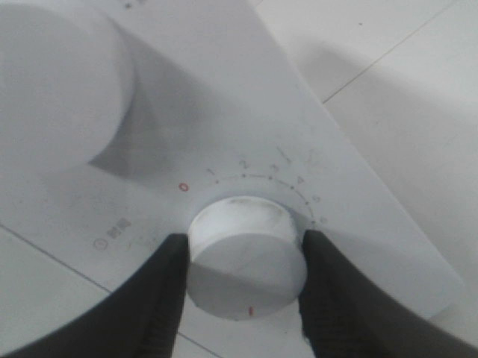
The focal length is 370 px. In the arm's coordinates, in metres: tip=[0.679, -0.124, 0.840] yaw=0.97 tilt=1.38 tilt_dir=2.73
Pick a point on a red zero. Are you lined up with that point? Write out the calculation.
Red zero: pixel (183, 187)
Where the gripper would land, going straight down: (240, 261)
Error right in the image ≈ 0.007 m (as if seen from straight overhead; perspective puts the point's pixel left of the landing spot)
Error up in the image ≈ 0.005 m
Image right, in the arm's axes = (cos(yaw), sin(yaw)) = (cos(0.97), sin(0.97)) = (0.565, 0.825)
Image up, in the arm's axes = (-sin(yaw), cos(yaw)) = (-0.825, 0.565)
Move = error right · image right + error up · image up = 0.007 · (0.565, 0.825) + 0.005 · (-0.825, 0.565) = (0.000, 0.009) m
Target = tip + move = (0.679, -0.124) + (0.000, 0.009) = (0.679, -0.115) m
Distance to move = √(0.000² + 0.009²) = 0.009 m
Lined up (within 0.02 m)? 0.009 < 0.02, so yes
